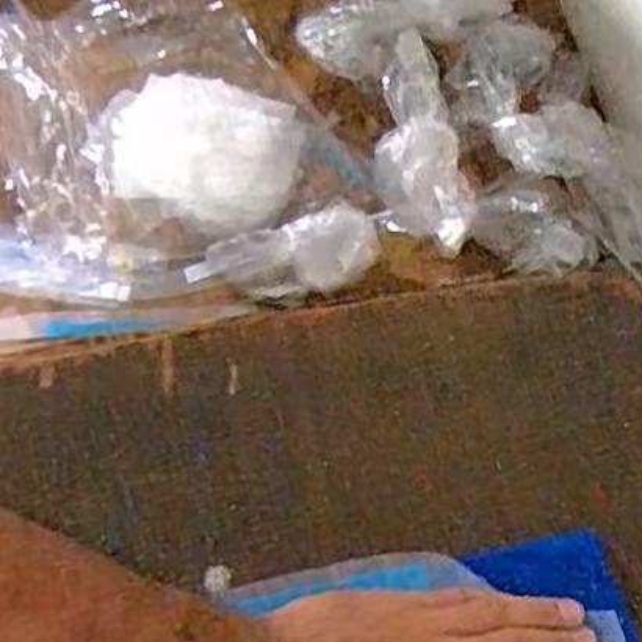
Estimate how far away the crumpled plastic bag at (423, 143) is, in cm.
62.4
